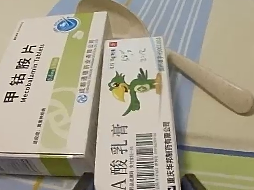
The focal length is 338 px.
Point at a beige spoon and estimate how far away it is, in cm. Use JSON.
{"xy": [184, 65], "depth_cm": 22.2}
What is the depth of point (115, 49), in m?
0.208
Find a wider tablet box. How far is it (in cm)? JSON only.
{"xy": [42, 96], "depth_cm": 18.9}
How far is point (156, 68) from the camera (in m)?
0.193
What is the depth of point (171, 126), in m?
0.166
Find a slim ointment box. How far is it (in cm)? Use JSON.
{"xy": [137, 132], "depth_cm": 16.5}
